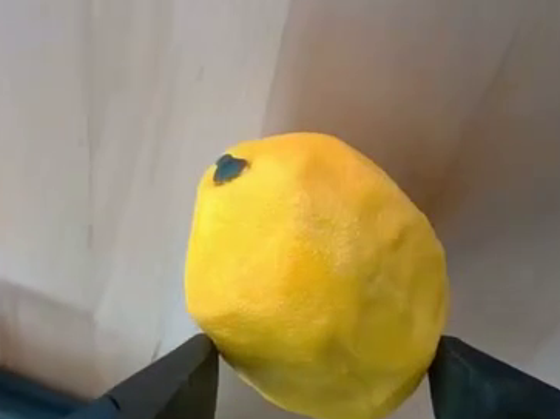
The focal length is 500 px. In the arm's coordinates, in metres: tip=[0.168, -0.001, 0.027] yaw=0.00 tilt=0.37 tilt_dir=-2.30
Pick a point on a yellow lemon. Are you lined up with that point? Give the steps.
Yellow lemon: pixel (317, 278)
Where the gripper would land: (313, 361)
Error right in the image ~ 0.001 m
Error up in the image ~ 0.028 m
Image right, in the arm's axes = (cos(yaw), sin(yaw)) = (cos(0.00), sin(0.00)) = (1.000, 0.000)
Image up, in the arm's axes = (-sin(yaw), cos(yaw)) = (0.000, 1.000)
Move = error right * image right + error up * image up = 0.001 * (1.000, 0.000) + 0.028 * (0.000, 1.000) = (0.001, 0.028) m
New position = tip + move = (0.168, -0.001) + (0.001, 0.028) = (0.169, 0.027) m
Length of the move = sqrt(0.001**2 + 0.028**2) = 0.028 m
Lined up (within 0.02 m)? 0.028 >= 0.02, so no
